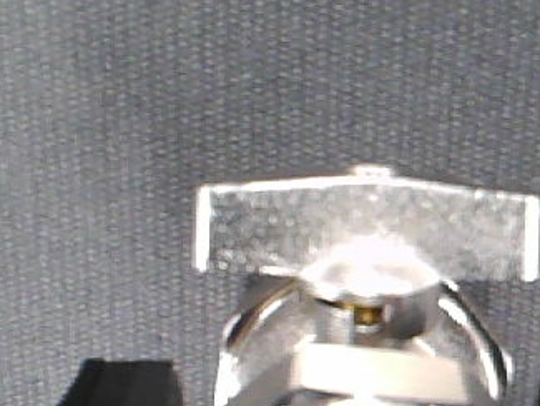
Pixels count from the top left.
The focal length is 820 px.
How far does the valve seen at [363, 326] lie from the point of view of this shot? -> 0.108 m
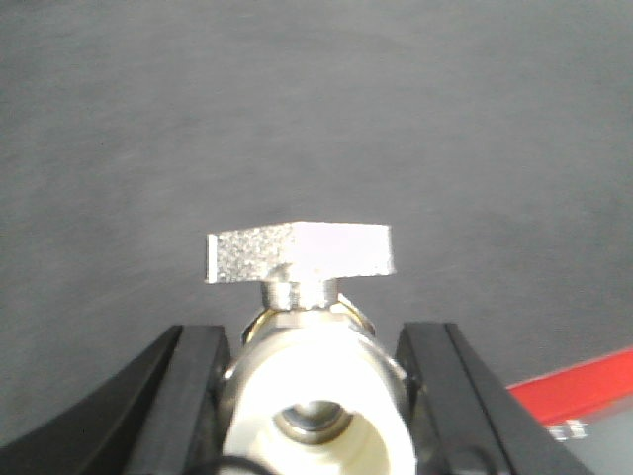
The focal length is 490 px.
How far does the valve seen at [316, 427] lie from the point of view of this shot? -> 0.112 m
